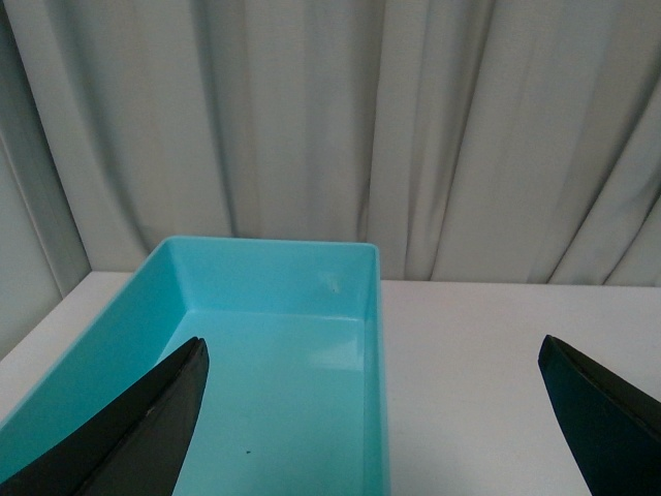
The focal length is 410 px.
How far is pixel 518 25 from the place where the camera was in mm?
375

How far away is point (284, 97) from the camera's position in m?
0.421

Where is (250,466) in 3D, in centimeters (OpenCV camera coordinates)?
(-6.5, 17.3, 33.4)

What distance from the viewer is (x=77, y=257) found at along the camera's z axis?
0.533 meters

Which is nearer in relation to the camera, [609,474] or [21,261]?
[609,474]

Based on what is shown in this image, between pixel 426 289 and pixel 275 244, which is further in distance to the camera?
pixel 426 289

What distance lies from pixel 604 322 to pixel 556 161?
0.701 ft

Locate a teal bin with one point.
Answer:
(270, 273)

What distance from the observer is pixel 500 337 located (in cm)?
48.0

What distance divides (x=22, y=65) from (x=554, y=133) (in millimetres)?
562

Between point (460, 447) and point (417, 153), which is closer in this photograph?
point (460, 447)

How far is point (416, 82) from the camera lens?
401mm

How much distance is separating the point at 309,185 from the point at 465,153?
6.98 inches

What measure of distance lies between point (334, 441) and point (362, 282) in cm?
17.7

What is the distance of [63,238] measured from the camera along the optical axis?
1.656 feet

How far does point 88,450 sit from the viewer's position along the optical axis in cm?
6.4

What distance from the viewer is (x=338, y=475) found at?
32.9cm

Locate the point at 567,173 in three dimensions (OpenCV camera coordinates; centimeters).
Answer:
(26.8, -9.1, 46.2)
